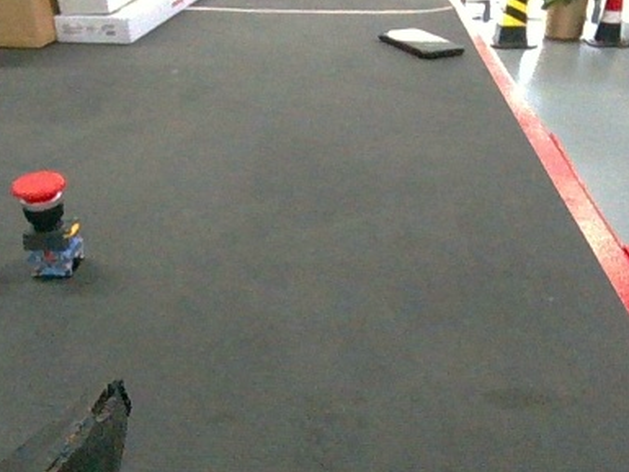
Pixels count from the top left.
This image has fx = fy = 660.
> What distance is point 525,218 from the camera at? Report lengths in cm. Roughly is fine. Number only.
61
> Depth reading at point 22,456? Report lengths in cm. Roughly is fine. Number only.
8
> What's the range from the camera to point 306,77? Report lengths in cm. Roughly is fine. Number only.
100
